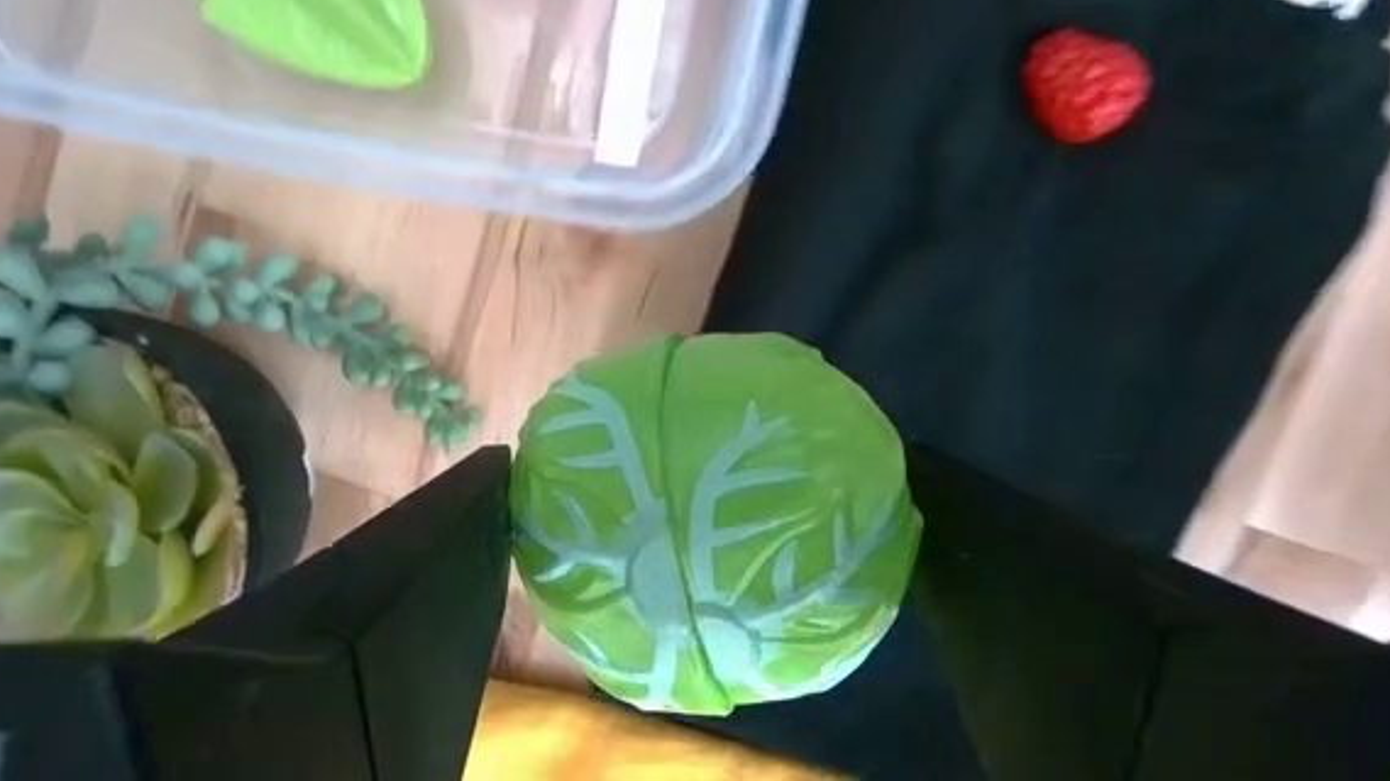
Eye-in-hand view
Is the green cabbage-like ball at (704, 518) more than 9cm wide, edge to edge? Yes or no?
No
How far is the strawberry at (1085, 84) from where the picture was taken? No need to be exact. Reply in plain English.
The distance between the lens and the strawberry at (1085, 84) is 19cm.
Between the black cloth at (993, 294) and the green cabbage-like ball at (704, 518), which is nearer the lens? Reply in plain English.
Measured from the camera, the closer of the green cabbage-like ball at (704, 518) and the black cloth at (993, 294) is the green cabbage-like ball.
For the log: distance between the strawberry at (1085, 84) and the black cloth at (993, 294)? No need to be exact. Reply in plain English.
As the crow flies, the strawberry at (1085, 84) to the black cloth at (993, 294) is 5cm.
